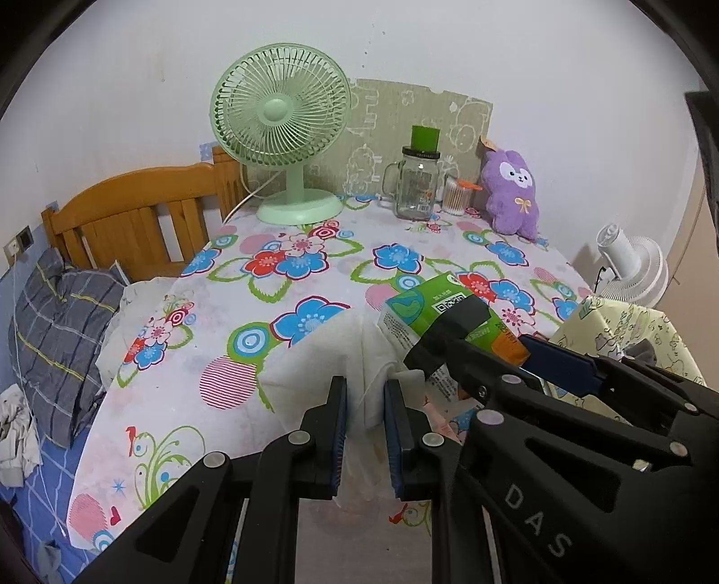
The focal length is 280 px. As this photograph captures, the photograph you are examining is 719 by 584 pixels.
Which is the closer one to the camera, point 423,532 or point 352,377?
point 352,377

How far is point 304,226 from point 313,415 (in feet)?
1.41

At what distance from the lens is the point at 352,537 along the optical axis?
5.53 inches

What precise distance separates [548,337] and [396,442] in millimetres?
307

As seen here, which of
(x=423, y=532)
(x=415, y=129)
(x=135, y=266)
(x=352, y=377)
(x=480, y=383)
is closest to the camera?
(x=480, y=383)

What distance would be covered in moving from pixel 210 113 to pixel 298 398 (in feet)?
1.43

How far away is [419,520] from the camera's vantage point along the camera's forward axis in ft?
0.49

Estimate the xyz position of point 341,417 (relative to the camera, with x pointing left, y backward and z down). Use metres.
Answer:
(0.008, -0.093, 0.036)

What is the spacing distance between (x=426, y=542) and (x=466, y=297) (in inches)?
6.53

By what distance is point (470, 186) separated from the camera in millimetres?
502

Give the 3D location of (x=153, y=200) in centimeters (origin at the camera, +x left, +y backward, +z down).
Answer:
(55.9, -53.4, -30.3)

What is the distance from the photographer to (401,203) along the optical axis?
49.7 centimetres

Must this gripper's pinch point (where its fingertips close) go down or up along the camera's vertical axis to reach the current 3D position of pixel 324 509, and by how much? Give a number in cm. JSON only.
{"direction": "down", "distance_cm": 9.9}

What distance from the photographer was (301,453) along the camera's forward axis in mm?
73

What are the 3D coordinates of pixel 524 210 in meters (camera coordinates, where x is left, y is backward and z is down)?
(-0.343, -0.487, -0.220)

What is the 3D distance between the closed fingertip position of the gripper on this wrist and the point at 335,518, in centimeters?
10.7

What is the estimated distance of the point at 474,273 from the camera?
1.263 ft

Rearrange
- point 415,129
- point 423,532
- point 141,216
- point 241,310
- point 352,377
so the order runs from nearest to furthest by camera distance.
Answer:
1. point 352,377
2. point 423,532
3. point 241,310
4. point 415,129
5. point 141,216

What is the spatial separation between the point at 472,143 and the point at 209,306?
0.63 metres

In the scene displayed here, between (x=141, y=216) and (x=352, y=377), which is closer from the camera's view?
(x=352, y=377)

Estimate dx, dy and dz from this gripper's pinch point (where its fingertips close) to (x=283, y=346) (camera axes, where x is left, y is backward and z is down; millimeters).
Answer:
(78, -133, -3)

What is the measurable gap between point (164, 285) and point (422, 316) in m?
0.53

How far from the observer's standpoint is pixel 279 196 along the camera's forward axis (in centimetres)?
51.8

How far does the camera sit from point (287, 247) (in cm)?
40.9

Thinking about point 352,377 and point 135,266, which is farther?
point 135,266

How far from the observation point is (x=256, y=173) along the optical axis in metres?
0.56

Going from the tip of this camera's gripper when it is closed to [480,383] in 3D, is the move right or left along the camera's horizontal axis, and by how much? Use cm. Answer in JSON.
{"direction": "right", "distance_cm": 4.3}
